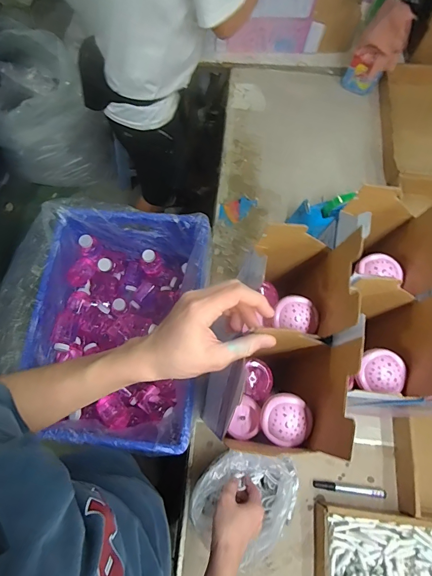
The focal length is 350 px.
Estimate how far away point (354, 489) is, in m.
0.690
